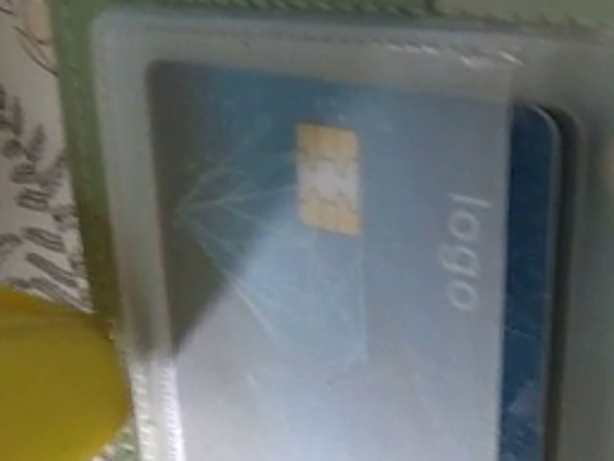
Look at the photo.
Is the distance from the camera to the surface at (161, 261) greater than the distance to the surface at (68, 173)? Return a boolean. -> False
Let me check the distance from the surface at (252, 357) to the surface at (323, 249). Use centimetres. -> I'd say 2.0 centimeters.
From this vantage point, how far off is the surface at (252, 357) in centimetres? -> The camera is 11.3 centimeters from the surface at (252, 357).
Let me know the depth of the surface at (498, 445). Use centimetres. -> I'd say 9.0 centimeters.
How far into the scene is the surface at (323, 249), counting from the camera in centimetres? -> About 10.0 centimeters.
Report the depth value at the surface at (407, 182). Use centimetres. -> That's 9.1 centimeters.
